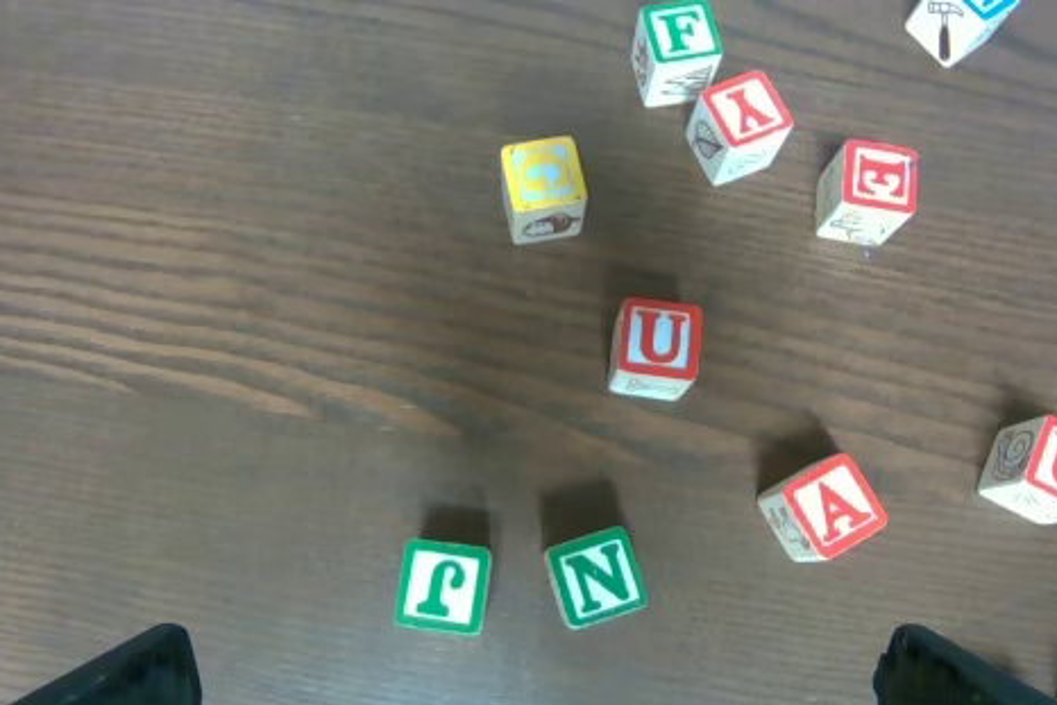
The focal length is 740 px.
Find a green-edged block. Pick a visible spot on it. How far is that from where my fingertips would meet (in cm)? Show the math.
Where the fingertips would meet: pixel (523, 670), depth: about 9.5 cm
Green-edged block: pixel (595, 570), depth: about 25.7 cm
Forward = object depth - fingertip depth = 25.7 - 9.5 = 16.2 cm
Right of the fingertips: about 2.3 cm
Down from the fingertips: about 2.2 cm
Distance = sqrt(forward^2 + right^2 + down^2) = sqrt(16.2^2 + 2.3^2 + 2.2^2) = 16.5 cm
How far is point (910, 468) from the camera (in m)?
0.30
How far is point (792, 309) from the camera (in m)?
0.32
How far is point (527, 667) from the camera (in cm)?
27.9
